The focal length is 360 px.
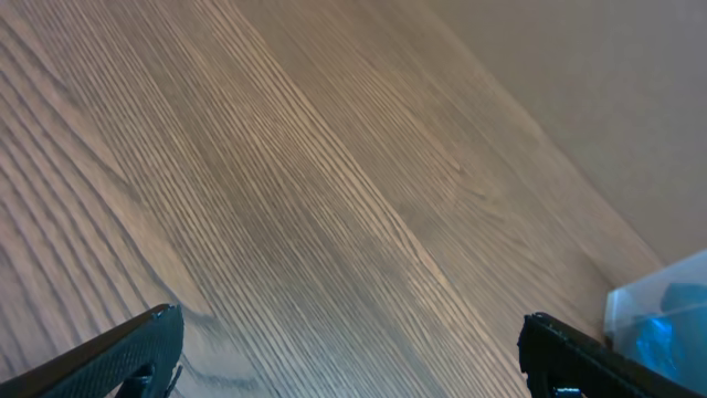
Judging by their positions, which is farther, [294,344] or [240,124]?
[240,124]

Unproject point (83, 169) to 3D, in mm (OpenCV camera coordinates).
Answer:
(-149, -17, 196)

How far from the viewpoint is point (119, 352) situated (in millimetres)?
71

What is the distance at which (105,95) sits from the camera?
0.224m

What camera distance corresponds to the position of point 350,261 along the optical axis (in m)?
0.249

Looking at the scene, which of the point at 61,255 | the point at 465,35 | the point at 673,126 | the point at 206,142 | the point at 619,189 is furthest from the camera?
the point at 465,35

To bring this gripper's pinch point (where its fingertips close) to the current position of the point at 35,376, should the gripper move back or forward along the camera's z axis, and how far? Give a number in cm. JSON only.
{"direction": "back", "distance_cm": 3.7}

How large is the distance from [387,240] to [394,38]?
30.9 centimetres

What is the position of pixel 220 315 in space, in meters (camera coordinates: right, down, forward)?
(-0.072, 0.062, 0.191)

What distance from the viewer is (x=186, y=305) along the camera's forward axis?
0.186 meters

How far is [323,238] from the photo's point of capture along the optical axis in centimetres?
24.8

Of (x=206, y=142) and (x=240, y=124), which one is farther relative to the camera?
(x=240, y=124)

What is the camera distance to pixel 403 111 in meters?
0.384

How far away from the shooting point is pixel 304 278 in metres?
0.225

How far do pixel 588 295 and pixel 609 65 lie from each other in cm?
30.8

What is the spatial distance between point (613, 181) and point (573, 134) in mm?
88

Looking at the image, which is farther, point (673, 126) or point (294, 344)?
point (673, 126)

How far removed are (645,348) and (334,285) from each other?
0.906ft

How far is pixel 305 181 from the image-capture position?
266 millimetres

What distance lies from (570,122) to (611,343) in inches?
12.59

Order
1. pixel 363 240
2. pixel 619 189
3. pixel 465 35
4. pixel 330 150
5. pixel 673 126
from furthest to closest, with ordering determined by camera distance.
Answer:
1. pixel 465 35
2. pixel 619 189
3. pixel 673 126
4. pixel 330 150
5. pixel 363 240

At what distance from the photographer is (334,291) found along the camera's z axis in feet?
0.757

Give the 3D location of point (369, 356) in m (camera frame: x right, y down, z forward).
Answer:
(0.009, 0.096, 0.219)

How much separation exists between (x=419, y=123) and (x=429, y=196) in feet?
0.318

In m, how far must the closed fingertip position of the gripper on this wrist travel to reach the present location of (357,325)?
0.139

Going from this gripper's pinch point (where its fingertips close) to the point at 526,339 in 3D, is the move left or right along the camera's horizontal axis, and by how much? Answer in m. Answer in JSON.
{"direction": "right", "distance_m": 0.046}

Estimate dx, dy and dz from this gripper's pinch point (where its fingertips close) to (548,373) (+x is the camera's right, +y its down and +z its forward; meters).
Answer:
(0.047, 0.007, -0.011)
